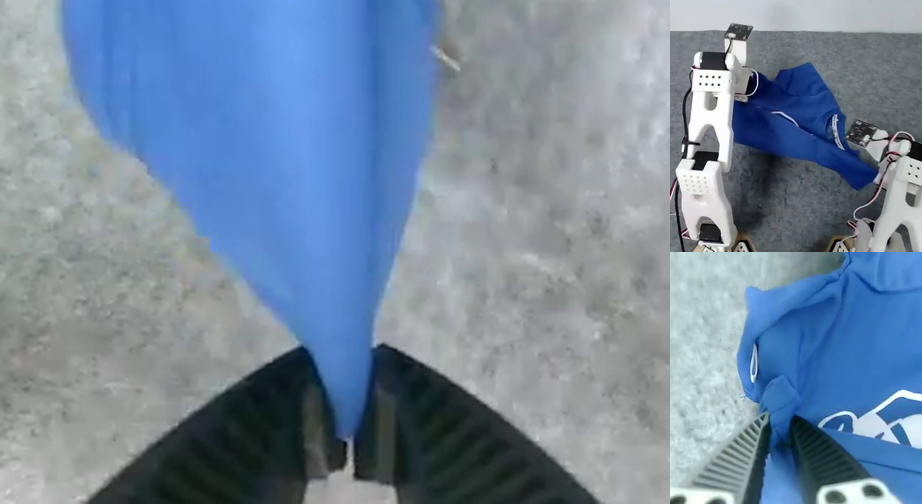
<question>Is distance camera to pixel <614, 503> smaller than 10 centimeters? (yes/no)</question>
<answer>No</answer>
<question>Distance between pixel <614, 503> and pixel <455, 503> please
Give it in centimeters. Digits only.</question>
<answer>12.8</answer>
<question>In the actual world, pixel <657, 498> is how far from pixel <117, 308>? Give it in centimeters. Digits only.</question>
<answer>13.5</answer>
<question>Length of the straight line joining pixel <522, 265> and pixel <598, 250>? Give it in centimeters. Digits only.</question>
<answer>1.7</answer>
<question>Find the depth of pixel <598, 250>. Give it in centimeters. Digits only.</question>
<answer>18.4</answer>
